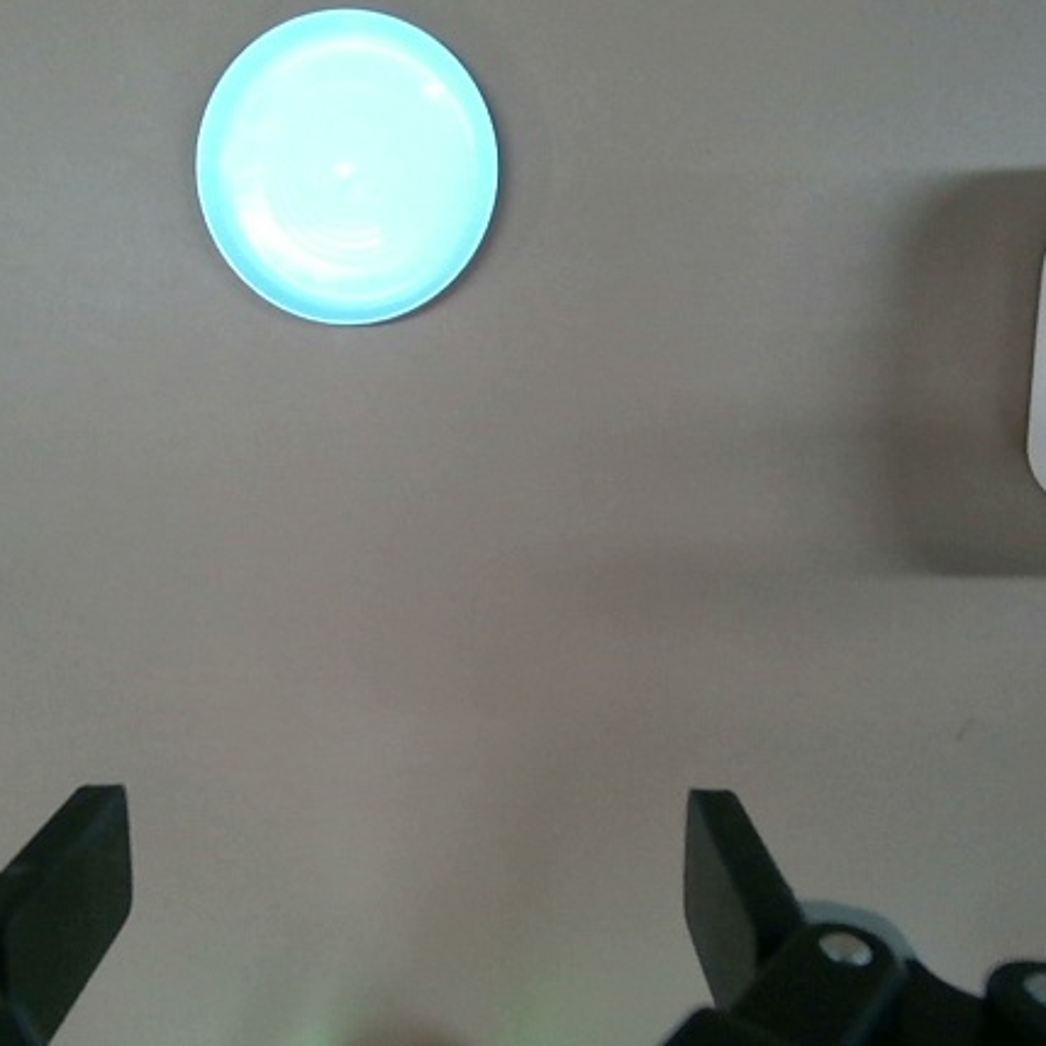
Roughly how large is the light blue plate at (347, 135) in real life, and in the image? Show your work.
Real size ≈ 18.5 cm
Edge pixels: (346, 10), (346, 323)
Size in the image = 323 - 10 = 313 px
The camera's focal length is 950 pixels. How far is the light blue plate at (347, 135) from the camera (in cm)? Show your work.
Depth = focal length × real size / size in the image = 950 × 18.5 / 313 = 56.2 cm
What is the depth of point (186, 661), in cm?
65.2
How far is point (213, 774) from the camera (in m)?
0.666
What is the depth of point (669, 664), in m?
0.638
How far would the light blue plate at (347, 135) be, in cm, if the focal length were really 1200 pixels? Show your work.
Depth = focal length × real size / size in the image = 1200 × 18.5 / 313 = 70.9 cm
